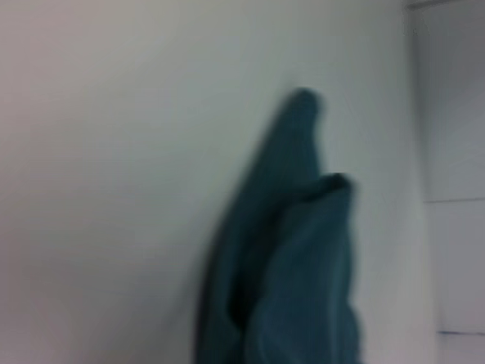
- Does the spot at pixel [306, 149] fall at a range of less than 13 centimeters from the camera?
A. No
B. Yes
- A
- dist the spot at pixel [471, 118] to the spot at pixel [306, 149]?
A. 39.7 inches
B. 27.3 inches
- B
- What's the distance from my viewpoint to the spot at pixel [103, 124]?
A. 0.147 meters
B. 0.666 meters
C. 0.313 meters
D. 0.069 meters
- A
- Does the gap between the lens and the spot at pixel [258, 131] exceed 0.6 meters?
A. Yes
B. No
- B
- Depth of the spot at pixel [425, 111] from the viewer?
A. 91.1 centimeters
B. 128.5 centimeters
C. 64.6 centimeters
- A
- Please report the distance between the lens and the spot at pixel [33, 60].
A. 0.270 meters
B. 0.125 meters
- B
